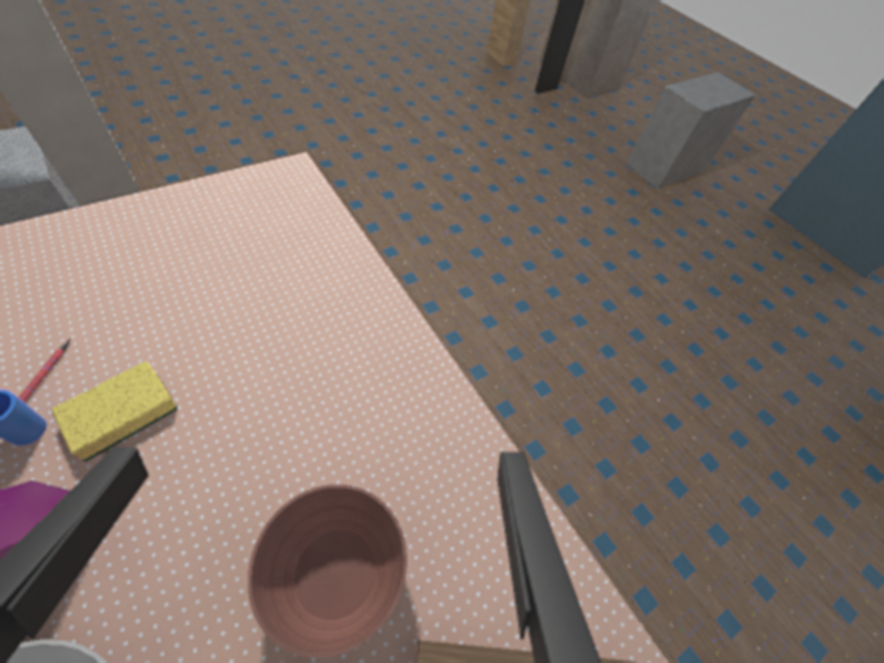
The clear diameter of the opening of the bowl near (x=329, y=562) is 133 mm.
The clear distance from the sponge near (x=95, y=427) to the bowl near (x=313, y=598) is 205 mm.
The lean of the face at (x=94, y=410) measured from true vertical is 90°.
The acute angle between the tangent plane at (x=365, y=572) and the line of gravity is 90°.
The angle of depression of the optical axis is 55°.
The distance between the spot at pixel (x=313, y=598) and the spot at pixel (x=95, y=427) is 301 mm.
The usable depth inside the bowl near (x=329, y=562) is 68 mm.
